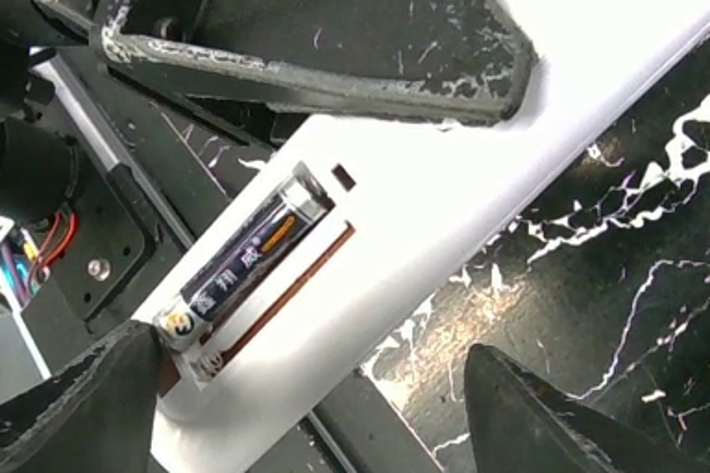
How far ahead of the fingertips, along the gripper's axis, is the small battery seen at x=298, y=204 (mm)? 19 millimetres
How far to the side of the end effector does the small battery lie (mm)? left: 3 millimetres
